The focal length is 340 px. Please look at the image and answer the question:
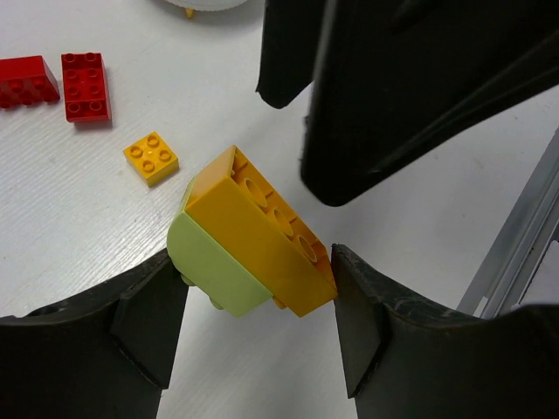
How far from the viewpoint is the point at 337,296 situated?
5.16 inches

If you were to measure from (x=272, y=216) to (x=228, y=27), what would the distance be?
0.31 metres

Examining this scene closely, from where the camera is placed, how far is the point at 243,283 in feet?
0.41

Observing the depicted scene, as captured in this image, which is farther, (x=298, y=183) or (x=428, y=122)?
(x=298, y=183)

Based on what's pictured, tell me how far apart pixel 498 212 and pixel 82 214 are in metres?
0.40

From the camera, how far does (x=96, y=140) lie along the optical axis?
291mm

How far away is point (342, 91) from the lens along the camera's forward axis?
0.194 ft

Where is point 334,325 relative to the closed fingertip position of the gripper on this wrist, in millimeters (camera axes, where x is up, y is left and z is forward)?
(-78, -57, 139)

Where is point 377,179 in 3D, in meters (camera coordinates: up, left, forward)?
(0.007, -0.022, 0.070)

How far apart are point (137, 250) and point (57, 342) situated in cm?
22.8

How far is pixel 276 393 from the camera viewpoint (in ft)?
0.86

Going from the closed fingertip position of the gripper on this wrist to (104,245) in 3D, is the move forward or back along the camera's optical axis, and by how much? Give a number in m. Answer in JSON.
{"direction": "forward", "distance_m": 0.119}

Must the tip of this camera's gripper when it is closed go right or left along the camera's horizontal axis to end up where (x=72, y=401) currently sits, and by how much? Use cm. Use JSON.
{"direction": "left", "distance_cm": 3.4}

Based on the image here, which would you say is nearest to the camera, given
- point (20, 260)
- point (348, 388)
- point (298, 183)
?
point (348, 388)

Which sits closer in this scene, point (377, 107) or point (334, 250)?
point (377, 107)

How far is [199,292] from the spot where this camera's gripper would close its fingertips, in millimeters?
143

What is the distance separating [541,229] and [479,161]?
0.315 feet

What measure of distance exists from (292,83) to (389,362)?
110 millimetres

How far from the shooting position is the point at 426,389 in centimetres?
6.1

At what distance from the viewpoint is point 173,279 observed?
122mm

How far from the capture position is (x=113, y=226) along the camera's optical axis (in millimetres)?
274

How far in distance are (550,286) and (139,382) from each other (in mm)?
402

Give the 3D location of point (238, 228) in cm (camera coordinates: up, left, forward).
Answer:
(-0.5, 1.1, 11.4)

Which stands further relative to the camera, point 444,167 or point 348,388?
point 444,167

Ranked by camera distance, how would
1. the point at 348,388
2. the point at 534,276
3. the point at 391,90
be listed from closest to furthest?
the point at 391,90, the point at 348,388, the point at 534,276

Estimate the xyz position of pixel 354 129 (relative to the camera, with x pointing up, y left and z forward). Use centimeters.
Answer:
(1.5, -1.5, 6.3)

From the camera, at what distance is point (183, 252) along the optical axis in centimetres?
11.9
